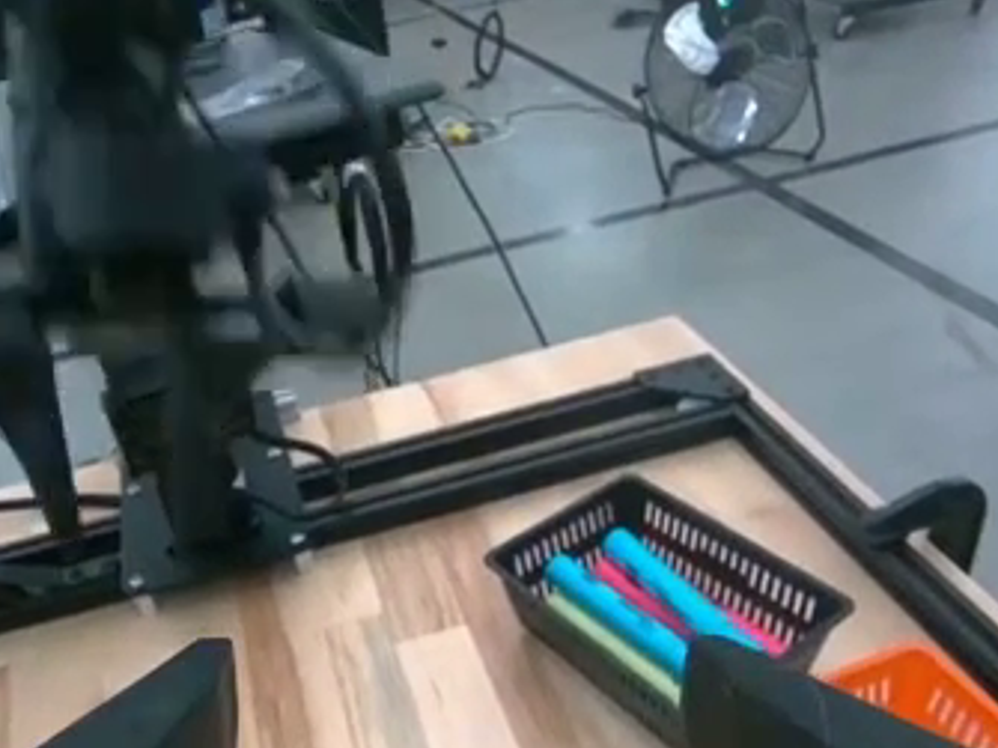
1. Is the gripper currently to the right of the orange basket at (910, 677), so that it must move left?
no
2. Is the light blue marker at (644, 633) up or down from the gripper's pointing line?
down
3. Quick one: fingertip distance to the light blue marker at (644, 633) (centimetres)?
approximately 41.6 cm
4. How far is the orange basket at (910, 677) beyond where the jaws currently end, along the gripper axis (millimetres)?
approximately 278 mm
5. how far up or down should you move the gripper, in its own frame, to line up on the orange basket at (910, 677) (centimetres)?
16.8 cm down
